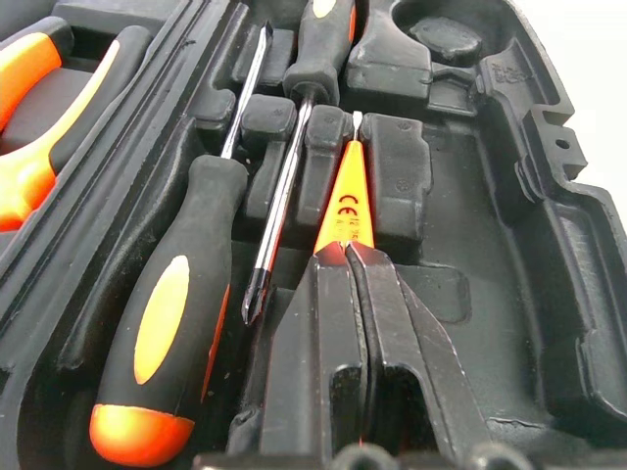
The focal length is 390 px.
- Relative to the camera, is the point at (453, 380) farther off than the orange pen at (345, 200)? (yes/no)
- no
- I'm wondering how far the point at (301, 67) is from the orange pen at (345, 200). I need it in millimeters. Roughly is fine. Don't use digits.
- sixty-eight millimetres
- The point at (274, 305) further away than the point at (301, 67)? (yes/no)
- no
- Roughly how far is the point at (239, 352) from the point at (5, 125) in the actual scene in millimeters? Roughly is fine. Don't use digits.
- one hundred eleven millimetres
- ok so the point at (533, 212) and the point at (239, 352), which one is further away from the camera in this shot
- the point at (533, 212)
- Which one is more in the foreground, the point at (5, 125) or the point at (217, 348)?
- the point at (217, 348)
